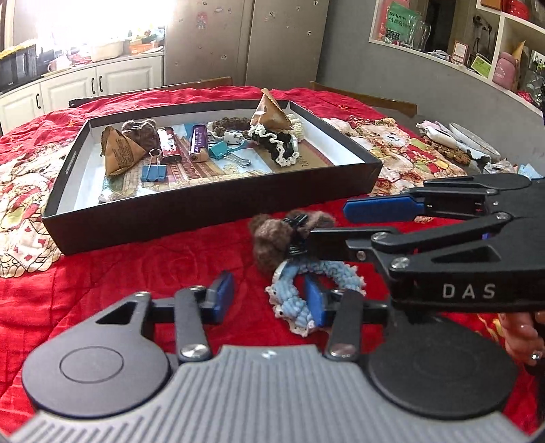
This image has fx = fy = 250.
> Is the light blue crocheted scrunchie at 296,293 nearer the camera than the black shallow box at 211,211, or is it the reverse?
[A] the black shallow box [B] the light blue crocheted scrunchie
B
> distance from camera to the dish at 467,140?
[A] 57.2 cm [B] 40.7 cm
A
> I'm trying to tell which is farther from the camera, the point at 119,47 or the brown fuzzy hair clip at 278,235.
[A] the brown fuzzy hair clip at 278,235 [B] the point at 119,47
B
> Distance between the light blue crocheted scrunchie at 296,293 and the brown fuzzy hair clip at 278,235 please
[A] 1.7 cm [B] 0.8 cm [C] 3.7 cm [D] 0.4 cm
C
